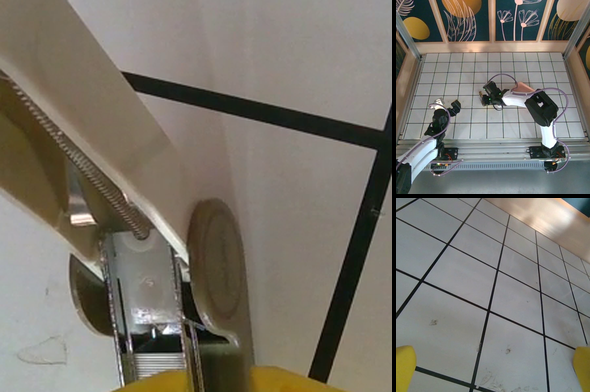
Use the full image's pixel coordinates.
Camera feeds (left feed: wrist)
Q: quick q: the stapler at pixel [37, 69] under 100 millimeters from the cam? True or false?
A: True.
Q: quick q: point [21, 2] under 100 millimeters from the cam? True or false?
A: True.
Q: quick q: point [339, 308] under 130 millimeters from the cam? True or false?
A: True.
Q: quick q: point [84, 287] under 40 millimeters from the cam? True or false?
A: False.
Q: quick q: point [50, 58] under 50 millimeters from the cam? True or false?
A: False.
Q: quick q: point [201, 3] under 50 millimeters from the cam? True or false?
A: False.
